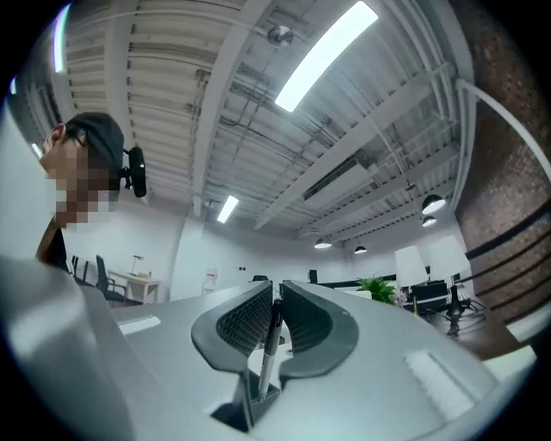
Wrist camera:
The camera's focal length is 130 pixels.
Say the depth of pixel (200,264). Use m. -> Around 2.974 metres.
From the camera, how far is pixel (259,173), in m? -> Approximately 2.581 metres.
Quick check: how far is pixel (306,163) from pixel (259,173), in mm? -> I get 953 millimetres.
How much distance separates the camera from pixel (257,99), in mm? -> Its depth is about 1362 millimetres.
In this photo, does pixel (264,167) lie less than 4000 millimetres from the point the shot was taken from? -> Yes.
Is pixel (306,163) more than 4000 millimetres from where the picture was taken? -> No.
